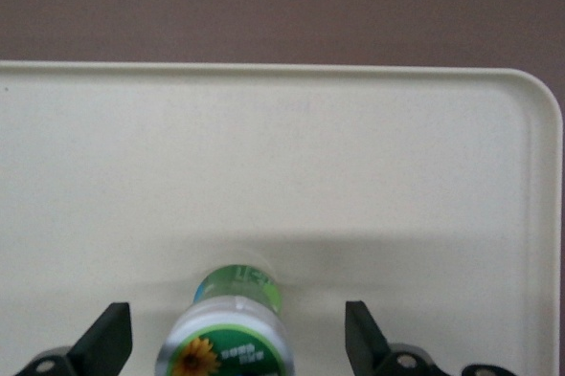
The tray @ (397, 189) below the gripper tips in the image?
No.
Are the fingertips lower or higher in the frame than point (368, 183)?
The fingertips are lower in the frame.
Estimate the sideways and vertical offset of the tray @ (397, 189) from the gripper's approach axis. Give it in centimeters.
Move 9.3 cm to the right and 3.7 cm up.
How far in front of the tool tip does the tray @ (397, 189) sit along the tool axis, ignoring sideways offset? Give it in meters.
About 0.078 m.
